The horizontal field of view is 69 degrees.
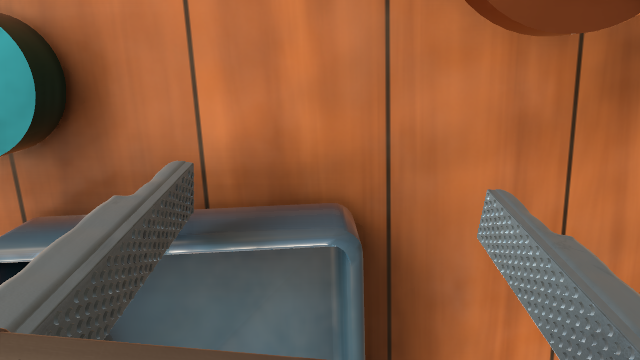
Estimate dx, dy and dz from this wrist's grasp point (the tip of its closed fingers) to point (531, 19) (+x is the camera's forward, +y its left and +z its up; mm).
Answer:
(-34, -71, 69)

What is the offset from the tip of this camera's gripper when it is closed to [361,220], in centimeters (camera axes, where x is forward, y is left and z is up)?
(5.1, -1.5, -1.3)

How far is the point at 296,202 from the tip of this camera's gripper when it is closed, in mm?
52

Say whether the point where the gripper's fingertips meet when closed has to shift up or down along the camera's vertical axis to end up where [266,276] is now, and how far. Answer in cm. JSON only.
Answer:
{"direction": "down", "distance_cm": 4.4}

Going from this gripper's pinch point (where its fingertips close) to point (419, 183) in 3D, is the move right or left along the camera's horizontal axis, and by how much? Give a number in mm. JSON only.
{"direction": "right", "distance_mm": 47}

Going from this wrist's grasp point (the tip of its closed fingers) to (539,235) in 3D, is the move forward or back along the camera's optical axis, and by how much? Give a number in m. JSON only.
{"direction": "back", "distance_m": 0.047}

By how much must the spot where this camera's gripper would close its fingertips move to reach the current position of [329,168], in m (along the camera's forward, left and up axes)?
(0.043, 0.003, 0.015)

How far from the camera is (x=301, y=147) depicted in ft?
0.814

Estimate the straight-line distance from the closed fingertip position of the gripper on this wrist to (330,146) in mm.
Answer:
49

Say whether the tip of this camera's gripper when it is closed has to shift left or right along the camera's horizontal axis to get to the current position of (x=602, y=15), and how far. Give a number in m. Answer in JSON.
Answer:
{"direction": "right", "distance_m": 0.098}

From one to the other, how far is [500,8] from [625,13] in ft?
0.156

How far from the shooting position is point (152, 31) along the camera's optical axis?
0.232 m

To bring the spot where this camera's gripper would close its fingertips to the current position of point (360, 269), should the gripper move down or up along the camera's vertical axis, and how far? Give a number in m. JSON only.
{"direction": "down", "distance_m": 0.032}

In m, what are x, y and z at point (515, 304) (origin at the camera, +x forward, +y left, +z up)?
(0.275, -0.116, -0.074)

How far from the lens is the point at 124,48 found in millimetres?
233

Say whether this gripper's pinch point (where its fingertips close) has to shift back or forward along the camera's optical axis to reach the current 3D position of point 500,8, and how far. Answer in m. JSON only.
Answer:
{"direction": "back", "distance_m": 0.035}

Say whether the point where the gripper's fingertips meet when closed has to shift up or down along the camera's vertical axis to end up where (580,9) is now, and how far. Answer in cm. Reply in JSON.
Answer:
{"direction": "up", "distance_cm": 7.3}

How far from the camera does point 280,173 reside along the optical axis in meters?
0.251
